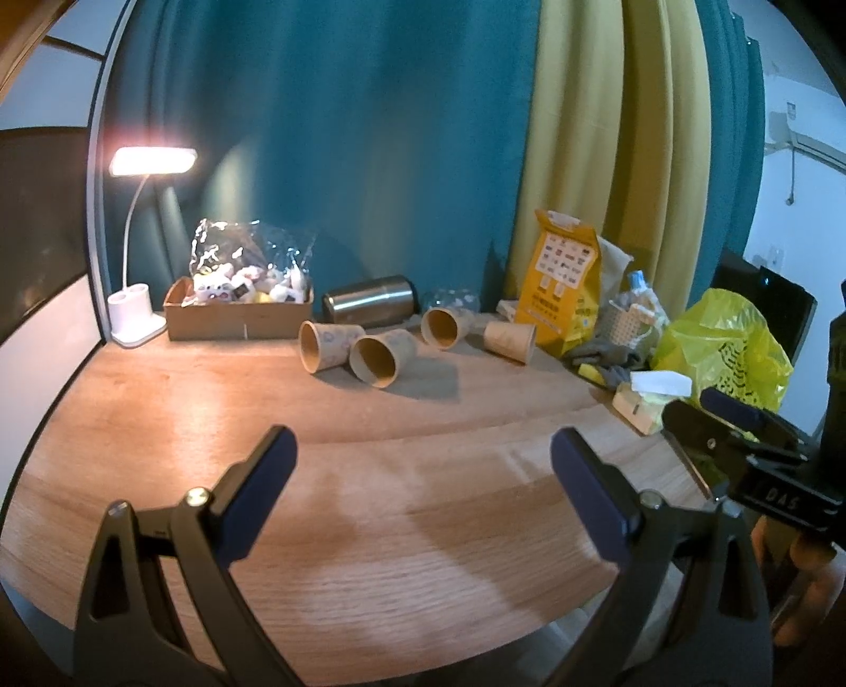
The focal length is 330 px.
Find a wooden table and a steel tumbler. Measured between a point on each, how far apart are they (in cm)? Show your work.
Wooden table: at (211, 423), depth ≈ 30.6 cm
Steel tumbler: at (369, 304), depth ≈ 54.2 cm
Difference across the image ≈ 21.8 cm
Depth difference = 54.2 - 30.6 = 23.6 cm
Distance = √(difference across the image² + depth difference²) = √(21.8² + 23.6²) = 32.1 cm
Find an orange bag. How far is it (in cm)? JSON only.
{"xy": [566, 285], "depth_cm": 54.3}
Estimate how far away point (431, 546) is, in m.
0.239
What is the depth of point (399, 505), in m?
0.274
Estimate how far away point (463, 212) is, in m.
0.619
